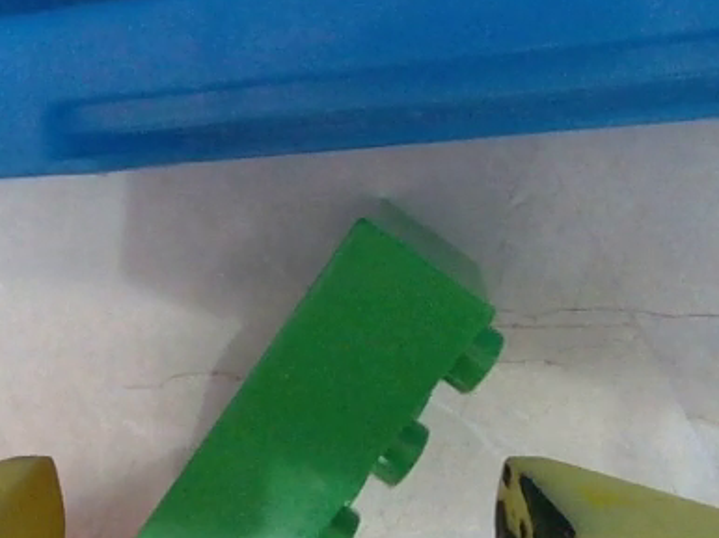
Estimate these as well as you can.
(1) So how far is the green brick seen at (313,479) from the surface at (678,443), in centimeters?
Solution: about 6.0 cm
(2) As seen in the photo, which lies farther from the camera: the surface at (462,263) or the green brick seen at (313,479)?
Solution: the surface at (462,263)
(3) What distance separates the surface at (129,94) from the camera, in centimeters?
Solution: about 6.6 cm
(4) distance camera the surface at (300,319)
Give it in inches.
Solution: about 3.6 in
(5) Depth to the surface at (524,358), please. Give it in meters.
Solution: about 0.120 m
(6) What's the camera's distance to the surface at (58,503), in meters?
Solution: about 0.091 m
